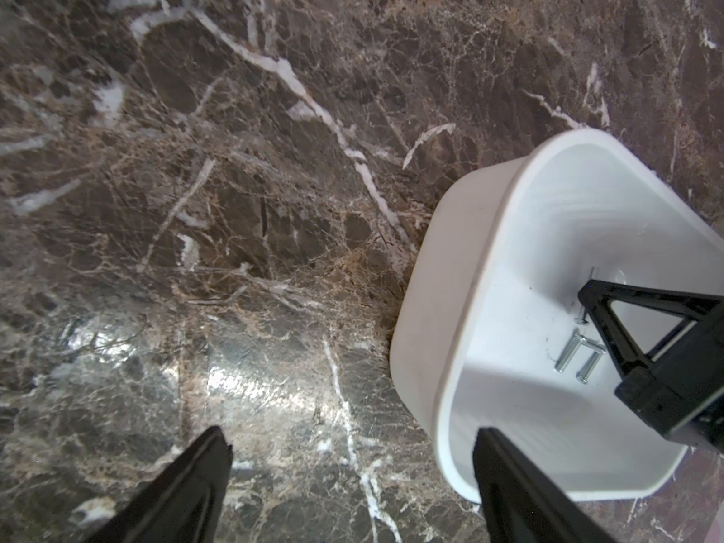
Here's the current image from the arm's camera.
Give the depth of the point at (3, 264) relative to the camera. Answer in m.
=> 0.109 m.
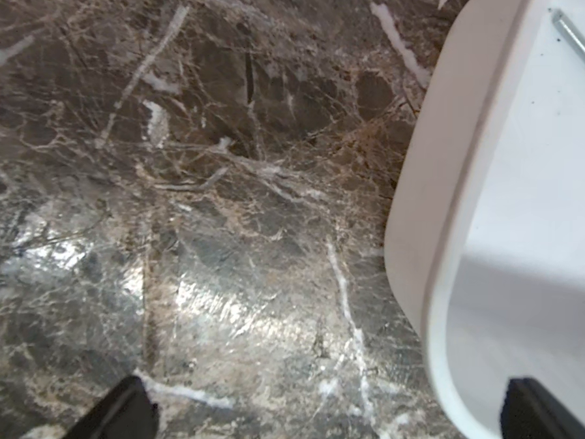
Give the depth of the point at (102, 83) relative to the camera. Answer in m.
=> 0.149 m.
